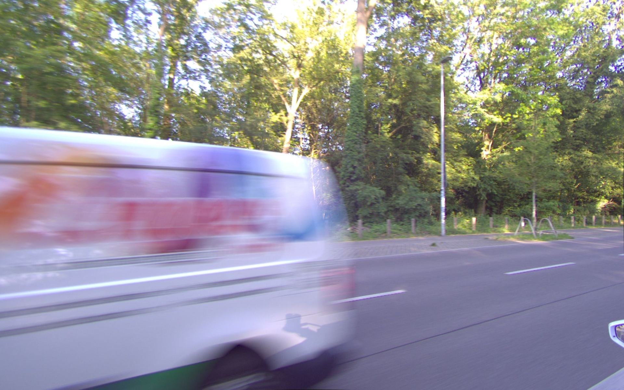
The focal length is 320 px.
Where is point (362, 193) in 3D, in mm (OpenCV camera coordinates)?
(361, -25, 2416)

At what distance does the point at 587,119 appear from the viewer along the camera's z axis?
24.1 meters

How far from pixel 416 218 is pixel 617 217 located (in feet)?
136

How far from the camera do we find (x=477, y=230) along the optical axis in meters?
18.4

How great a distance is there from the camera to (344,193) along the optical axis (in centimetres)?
231

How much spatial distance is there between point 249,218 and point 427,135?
18665 millimetres

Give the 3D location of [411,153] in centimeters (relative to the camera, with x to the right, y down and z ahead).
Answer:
(686, -293, 2254)

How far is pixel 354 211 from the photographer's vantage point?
2.31 meters

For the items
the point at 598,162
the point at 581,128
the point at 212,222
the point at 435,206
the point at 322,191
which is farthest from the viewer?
the point at 581,128

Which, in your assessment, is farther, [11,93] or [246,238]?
[11,93]

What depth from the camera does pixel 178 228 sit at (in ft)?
5.56

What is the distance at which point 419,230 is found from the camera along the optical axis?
8.49ft

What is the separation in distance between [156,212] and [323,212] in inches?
40.0

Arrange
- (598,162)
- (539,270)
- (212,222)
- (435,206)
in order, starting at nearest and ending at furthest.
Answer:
(212,222), (539,270), (435,206), (598,162)

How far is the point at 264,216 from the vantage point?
193 cm

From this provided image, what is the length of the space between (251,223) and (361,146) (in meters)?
17.4

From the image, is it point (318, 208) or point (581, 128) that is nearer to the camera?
point (318, 208)

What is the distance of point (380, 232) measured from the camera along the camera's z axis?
7.81ft

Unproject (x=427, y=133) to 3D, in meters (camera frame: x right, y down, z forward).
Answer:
(6.85, -3.73, 19.41)

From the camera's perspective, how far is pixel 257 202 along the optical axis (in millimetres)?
1948

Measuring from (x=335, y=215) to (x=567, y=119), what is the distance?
35095mm

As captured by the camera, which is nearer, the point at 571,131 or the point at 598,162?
the point at 598,162

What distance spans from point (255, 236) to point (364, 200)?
2.95ft
